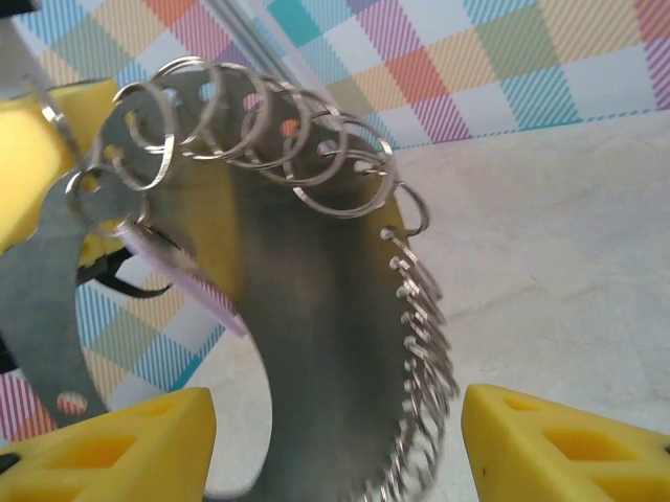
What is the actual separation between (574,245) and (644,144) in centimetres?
15.1

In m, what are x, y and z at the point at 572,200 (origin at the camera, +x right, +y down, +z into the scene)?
(0.280, -0.060, 0.473)

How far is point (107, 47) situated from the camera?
683 millimetres

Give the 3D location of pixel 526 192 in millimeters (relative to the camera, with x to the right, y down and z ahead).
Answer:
(252, -77, 527)

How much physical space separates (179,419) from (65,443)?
18 millimetres

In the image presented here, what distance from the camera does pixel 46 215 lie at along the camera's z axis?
9.8 cm

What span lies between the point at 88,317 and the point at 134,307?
74 mm

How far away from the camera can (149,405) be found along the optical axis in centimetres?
8.3

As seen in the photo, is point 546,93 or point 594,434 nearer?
point 594,434

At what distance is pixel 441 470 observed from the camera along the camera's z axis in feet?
1.209

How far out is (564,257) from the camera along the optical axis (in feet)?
1.414

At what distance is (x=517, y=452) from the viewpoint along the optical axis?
0.220 ft

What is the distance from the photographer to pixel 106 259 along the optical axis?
0.147 metres

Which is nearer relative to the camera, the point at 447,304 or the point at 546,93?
the point at 447,304

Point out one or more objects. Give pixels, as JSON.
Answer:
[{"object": "keyring", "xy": [304, 345]}]

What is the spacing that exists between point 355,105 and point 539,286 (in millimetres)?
542

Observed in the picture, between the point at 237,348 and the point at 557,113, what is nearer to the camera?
the point at 557,113

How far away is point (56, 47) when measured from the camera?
0.642 meters
